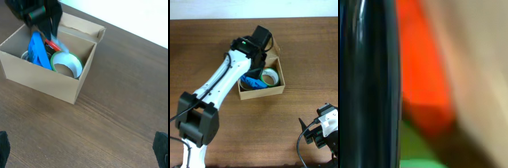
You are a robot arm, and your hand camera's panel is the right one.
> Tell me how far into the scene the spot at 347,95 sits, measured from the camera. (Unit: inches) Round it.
3 in
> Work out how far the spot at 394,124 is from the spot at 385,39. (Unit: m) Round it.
0.02 m
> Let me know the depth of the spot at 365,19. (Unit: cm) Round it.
7 cm
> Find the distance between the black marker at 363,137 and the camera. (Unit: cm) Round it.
7 cm
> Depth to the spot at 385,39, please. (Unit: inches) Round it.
3 in
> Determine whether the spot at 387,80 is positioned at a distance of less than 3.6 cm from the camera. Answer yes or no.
no
